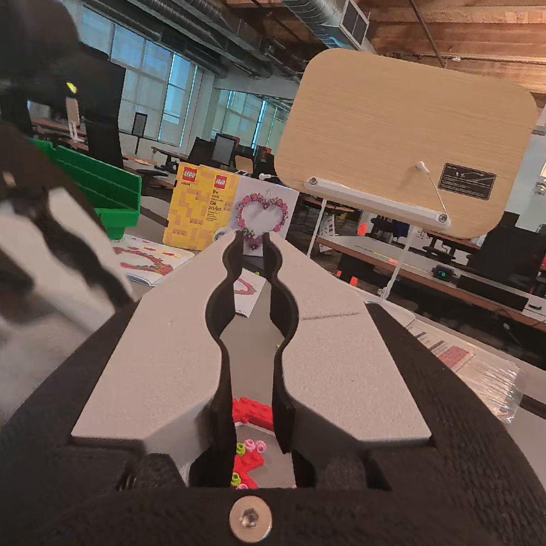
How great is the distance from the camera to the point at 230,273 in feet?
0.355

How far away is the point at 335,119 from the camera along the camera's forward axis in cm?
57.2

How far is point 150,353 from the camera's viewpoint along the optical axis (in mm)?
80

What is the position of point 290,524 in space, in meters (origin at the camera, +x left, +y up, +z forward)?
(-0.002, -0.034, 0.050)

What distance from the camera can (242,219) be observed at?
65.4 centimetres

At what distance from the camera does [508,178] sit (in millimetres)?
530

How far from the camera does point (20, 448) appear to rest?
6.1cm

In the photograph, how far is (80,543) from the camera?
47mm

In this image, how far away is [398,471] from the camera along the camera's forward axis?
0.201 ft

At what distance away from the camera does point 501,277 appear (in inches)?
93.78

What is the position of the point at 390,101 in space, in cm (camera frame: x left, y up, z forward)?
(-17.6, 26.3, 56.1)

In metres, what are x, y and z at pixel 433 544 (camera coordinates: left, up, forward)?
(-0.021, -0.035, 0.049)
